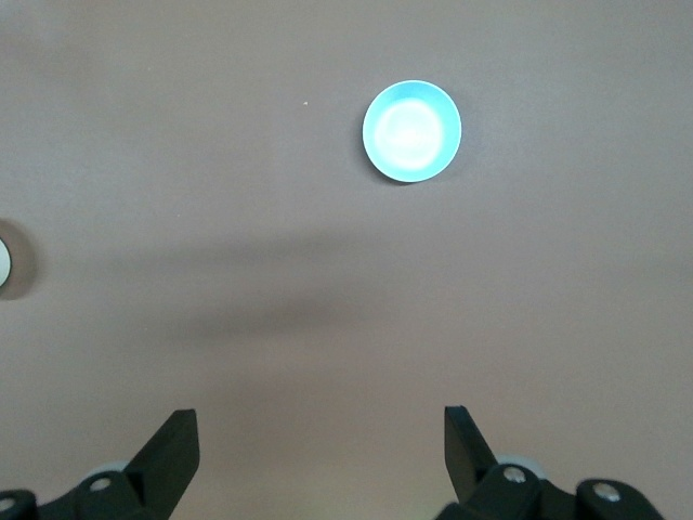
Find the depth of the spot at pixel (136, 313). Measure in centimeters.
The camera is 60.6 cm from the spot at pixel (136, 313).
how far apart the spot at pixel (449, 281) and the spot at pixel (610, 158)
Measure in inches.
That's roughly 10.3 in.
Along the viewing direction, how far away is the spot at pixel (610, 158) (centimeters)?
It's 54.5 cm away.
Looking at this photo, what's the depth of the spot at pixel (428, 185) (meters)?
Depth: 0.561 m.
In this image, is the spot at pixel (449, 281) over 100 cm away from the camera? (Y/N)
N
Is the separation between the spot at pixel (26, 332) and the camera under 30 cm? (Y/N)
N
